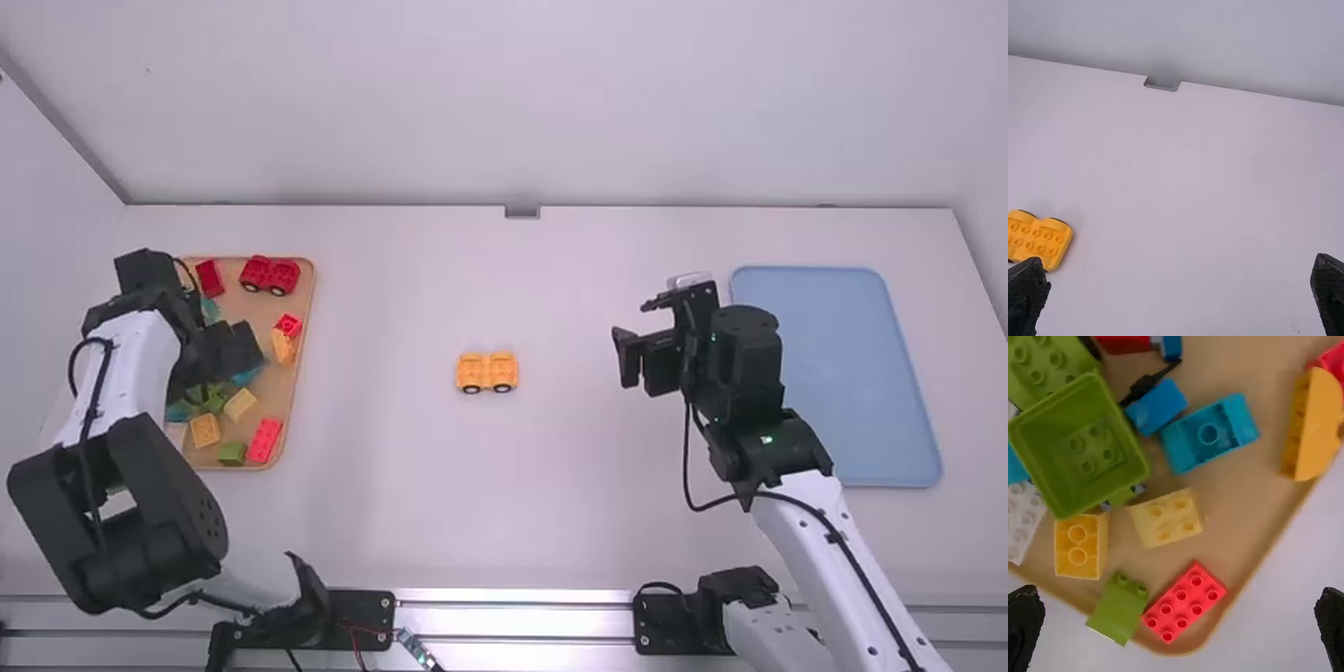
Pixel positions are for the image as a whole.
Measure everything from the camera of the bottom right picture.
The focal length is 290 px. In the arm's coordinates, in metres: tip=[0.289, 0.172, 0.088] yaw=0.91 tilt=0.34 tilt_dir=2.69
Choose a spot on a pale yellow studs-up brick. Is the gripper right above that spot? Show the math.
Pale yellow studs-up brick: pixel (1166, 519)
Where the gripper would land: (1189, 533)
Offset right in the image ≈ -0.015 m
Offset up in the image ≈ 0.010 m
Image right, in the arm's axes = (cos(yaw), sin(yaw)) = (cos(0.91), sin(0.91)) = (0.614, 0.790)
Image up, in the arm's axes = (-sin(yaw), cos(yaw)) = (-0.790, 0.614)
Move = offset right × image right + offset up × image up = -0.015 × (0.614, 0.790) + 0.010 × (-0.790, 0.614) = (-0.017, -0.006) m
New position = tip + move = (0.289, 0.172) + (-0.017, -0.006) = (0.272, 0.166) m
Length of the move = √((-0.017)² + (-0.006)²) = 0.018 m
Lined up (within 0.02 m)? 0.018 < 0.02, so yes
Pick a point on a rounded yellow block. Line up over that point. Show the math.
Rounded yellow block: pixel (1319, 425)
Where the gripper would land: (1189, 533)
Offset right in the image ≈ 0.075 m
Offset up in the image ≈ 0.068 m
Image right, in the arm's axes = (cos(yaw), sin(yaw)) = (cos(0.91), sin(0.91)) = (0.614, 0.790)
Image up, in the arm's axes = (-sin(yaw), cos(yaw)) = (-0.790, 0.614)
Move = offset right × image right + offset up × image up = 0.075 × (0.614, 0.790) + 0.068 × (-0.790, 0.614) = (-0.008, 0.101) m
New position = tip + move = (0.289, 0.172) + (-0.008, 0.101) = (0.281, 0.273) m
Length of the move = √((-0.008)² + 0.101²) = 0.101 m
Lined up already (within 0.02 m)? 0.101 ≥ 0.02, so no
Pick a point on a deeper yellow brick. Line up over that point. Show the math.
Deeper yellow brick: pixel (1081, 545)
Where the gripper would land: (1189, 533)
Offset right in the image ≈ -0.075 m
Offset up in the image ≈ -0.009 m
Image right, in the arm's axes = (cos(yaw), sin(yaw)) = (cos(0.91), sin(0.91)) = (0.614, 0.790)
Image up, in the arm's axes = (-sin(yaw), cos(yaw)) = (-0.790, 0.614)
Move = offset right × image right + offset up × image up = -0.075 × (0.614, 0.790) + (-0.009) × (-0.790, 0.614) = (-0.039, -0.065) m
New position = tip + move = (0.289, 0.172) + (-0.039, -0.065) = (0.250, 0.107) m
Length of the move = √((-0.039)² + (-0.065)²) = 0.076 m
Lined up already (within 0.02 m)? 0.076 ≥ 0.02, so no
